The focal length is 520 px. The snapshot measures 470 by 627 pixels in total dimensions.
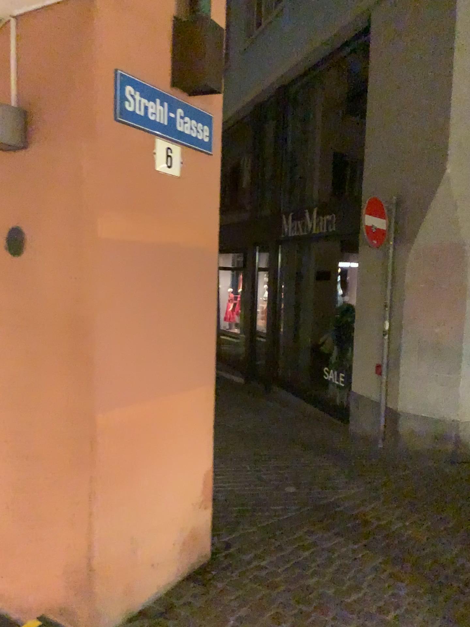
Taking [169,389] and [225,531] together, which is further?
[225,531]

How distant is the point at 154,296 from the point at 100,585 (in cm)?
135

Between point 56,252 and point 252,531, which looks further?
point 252,531

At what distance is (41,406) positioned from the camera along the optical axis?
7.69 ft

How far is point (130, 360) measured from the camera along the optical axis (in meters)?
2.43

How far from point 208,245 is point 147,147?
718 millimetres

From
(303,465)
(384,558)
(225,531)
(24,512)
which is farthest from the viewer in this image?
(303,465)

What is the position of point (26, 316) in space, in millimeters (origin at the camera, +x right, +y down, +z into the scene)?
(-937, 42, 2357)

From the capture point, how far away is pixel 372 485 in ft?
14.4

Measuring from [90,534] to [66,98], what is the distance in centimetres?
188

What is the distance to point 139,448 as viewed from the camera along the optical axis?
2516 millimetres

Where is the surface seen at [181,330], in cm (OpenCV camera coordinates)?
(-28, 13, 278)

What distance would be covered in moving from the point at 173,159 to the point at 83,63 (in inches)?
24.5

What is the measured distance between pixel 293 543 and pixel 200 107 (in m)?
2.69

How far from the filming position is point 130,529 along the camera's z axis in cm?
249

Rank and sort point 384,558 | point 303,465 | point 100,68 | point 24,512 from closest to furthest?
point 100,68
point 24,512
point 384,558
point 303,465

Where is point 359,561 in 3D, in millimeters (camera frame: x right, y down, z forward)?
(772, 1560, 3199)

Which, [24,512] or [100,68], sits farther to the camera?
[24,512]

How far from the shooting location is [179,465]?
2850 mm

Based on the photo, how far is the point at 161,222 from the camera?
2.56 m

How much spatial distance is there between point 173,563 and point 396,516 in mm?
1846

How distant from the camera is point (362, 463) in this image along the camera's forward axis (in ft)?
16.1

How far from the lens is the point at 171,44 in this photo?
245 centimetres
